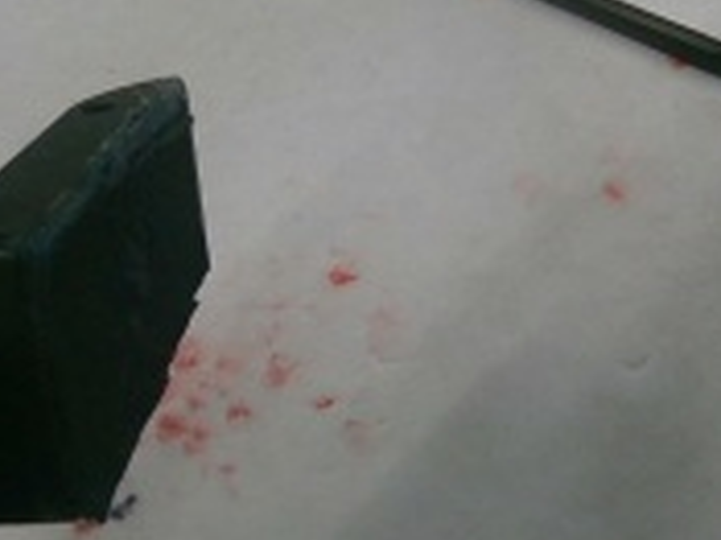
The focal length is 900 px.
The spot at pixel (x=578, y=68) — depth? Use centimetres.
I'd estimate 15.4 centimeters.
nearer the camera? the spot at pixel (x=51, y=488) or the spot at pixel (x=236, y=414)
The spot at pixel (x=51, y=488) is closest.
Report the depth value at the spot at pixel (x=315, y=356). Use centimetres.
It's about 14.0 centimeters away.
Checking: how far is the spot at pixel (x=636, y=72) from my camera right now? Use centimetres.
Estimated at 15.0 centimeters.
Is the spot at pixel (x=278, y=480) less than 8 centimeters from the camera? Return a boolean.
False
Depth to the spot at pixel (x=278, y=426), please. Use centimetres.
It's roughly 13.6 centimeters from the lens.
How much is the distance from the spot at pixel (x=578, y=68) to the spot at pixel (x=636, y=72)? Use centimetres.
About 1.0 centimeters.
